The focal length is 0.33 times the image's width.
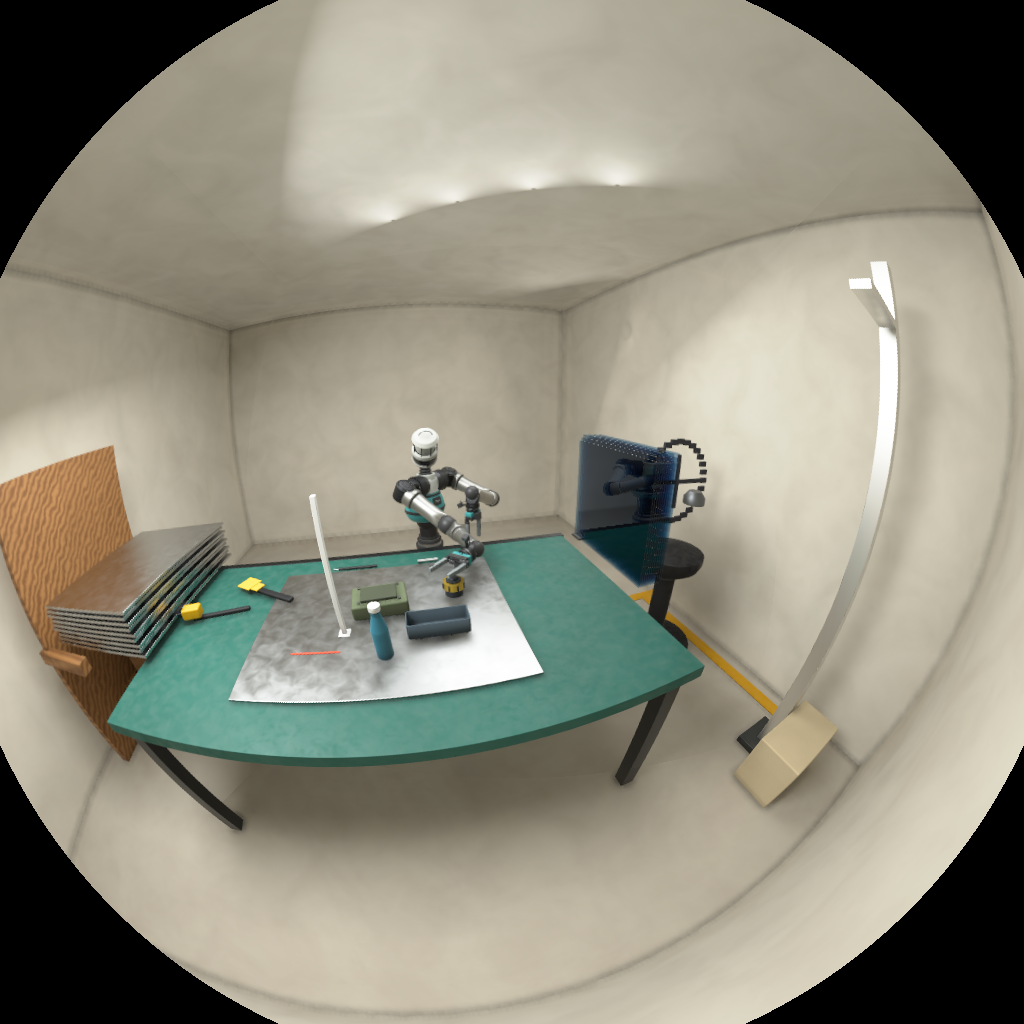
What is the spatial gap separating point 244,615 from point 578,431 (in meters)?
3.38

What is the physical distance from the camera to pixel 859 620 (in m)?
0.92

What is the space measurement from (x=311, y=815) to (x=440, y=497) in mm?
1707

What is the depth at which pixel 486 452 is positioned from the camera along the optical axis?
3817 mm

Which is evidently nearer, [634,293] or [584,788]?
[584,788]

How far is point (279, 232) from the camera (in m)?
1.10

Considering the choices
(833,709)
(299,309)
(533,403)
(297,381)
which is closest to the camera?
(833,709)

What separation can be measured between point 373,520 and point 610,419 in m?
2.76

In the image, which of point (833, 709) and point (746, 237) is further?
point (746, 237)

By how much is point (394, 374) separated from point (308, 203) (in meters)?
2.32

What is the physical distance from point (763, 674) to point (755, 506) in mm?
1016

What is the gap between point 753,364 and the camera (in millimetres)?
1427

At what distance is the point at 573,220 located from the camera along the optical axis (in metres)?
1.40

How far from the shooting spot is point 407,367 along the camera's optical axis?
326.3cm

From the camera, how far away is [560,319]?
3544 mm

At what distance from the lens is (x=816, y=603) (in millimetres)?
1179

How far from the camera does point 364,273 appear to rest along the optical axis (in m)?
2.02

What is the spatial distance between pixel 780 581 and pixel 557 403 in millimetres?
3109

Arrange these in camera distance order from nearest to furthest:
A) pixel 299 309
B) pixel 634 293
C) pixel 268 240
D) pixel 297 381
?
1. pixel 268 240
2. pixel 634 293
3. pixel 299 309
4. pixel 297 381

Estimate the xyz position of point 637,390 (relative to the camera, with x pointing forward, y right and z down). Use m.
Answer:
(2.507, 1.019, -0.987)

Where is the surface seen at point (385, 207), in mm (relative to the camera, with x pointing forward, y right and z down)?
(1163, -654, -1575)

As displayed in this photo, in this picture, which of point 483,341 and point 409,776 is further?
point 483,341

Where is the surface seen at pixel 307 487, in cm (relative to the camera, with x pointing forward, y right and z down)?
(331.9, -228.9, -27.4)
